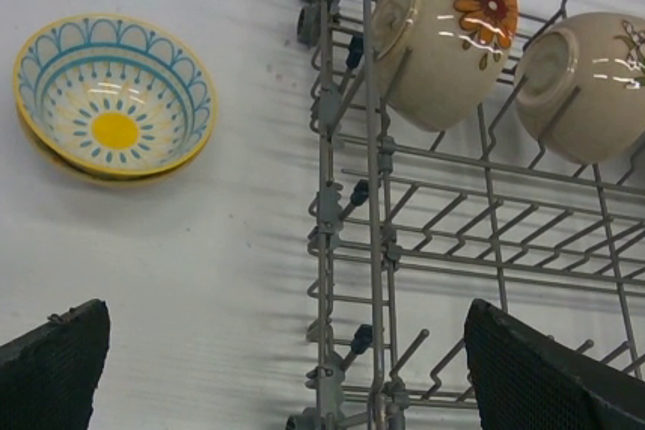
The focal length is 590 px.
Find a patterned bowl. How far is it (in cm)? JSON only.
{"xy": [113, 95], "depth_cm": 40.9}
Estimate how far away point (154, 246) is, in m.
0.402
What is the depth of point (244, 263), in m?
0.417
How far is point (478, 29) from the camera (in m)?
0.369
